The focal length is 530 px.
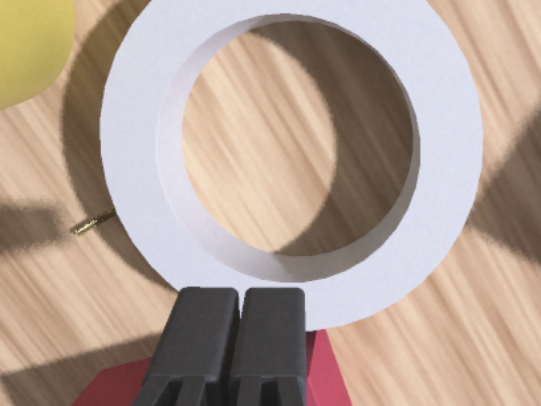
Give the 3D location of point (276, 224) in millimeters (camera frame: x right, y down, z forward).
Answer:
(2, 8, 184)

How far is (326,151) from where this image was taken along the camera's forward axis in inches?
6.88

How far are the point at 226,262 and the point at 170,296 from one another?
0.042m

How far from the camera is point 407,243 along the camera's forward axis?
6.03 inches

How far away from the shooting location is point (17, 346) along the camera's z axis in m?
0.214

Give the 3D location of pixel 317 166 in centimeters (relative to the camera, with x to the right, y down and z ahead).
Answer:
(1.6, -1.2, 17.7)

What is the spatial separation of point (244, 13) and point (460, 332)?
12.5cm

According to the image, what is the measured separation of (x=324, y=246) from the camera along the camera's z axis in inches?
7.19

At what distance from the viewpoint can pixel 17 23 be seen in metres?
0.141

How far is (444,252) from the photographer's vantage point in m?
0.152

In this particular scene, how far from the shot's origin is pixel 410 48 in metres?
0.141

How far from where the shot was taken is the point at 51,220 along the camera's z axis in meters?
0.197

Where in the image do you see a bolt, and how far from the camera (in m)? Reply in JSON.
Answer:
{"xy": [96, 222], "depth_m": 0.190}
